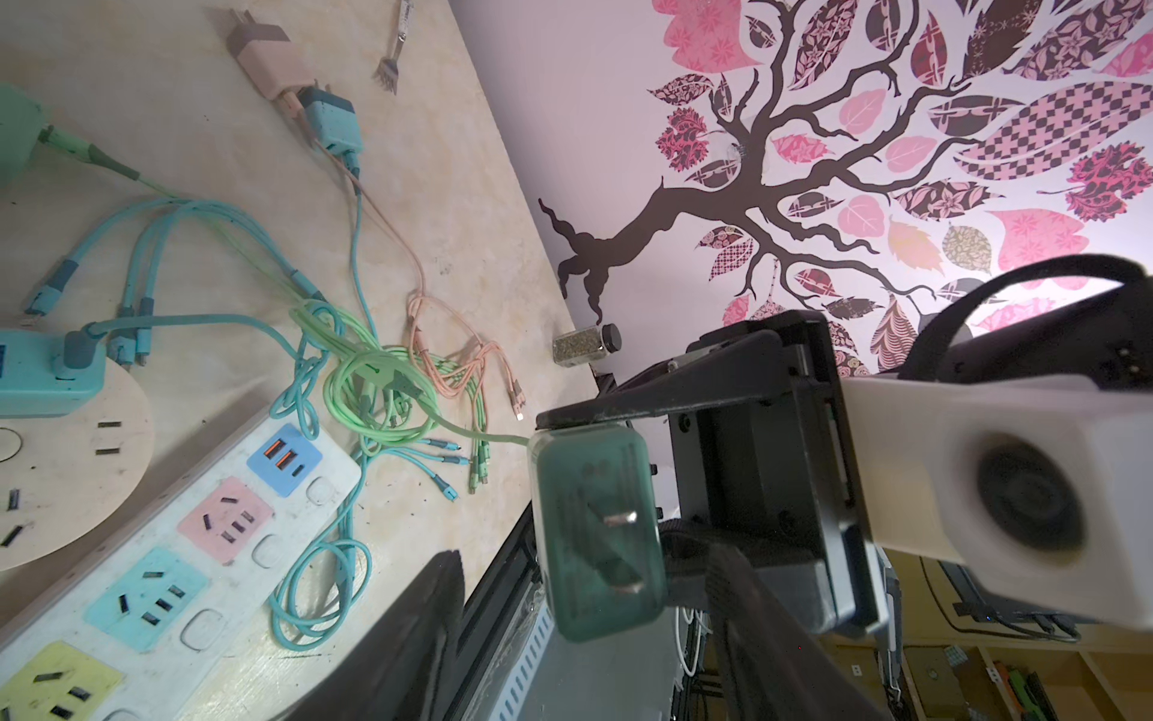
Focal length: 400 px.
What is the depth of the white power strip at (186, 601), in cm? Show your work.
Actual span ≈ 8.0 cm
Endpoints: (124, 528), (226, 648)
Apparent span = √((226 - 124)² + (648 - 528)²) = 157 px
Distance = focal length · actual span / apparent span = 400 · 8.0 / 157 = 20.4 cm
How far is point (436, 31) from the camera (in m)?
0.587
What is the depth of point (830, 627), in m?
0.120
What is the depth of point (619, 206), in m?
0.722
